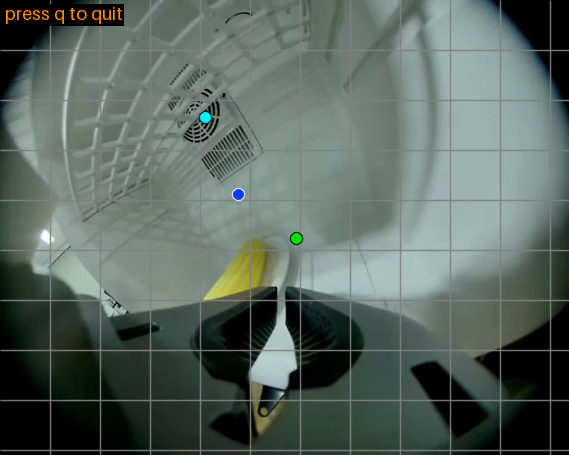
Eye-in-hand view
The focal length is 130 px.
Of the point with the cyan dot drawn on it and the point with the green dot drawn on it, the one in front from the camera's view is the point with the cyan dot drawn on it.
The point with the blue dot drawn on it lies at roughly 22 cm from the camera.
